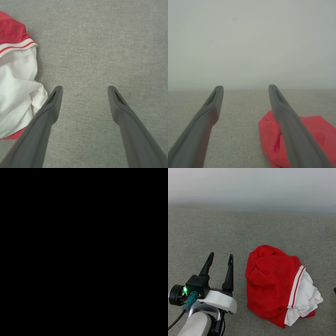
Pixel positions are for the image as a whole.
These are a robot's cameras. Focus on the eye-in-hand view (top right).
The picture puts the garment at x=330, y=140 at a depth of 0.165 m.
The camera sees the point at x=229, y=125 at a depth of 0.278 m.
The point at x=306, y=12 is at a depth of 0.492 m.
